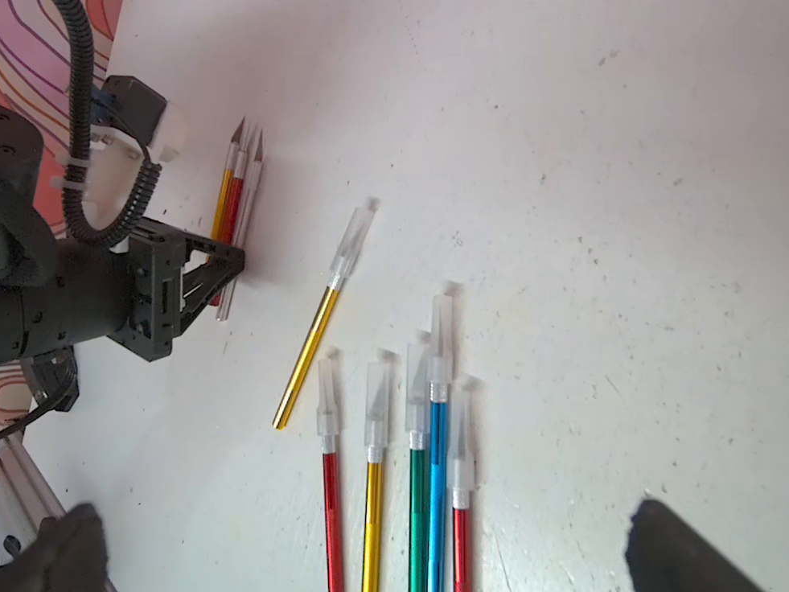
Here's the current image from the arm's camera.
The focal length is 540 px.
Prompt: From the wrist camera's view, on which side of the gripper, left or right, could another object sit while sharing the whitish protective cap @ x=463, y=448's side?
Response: right

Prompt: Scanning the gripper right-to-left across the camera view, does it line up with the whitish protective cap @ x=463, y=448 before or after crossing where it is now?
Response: before

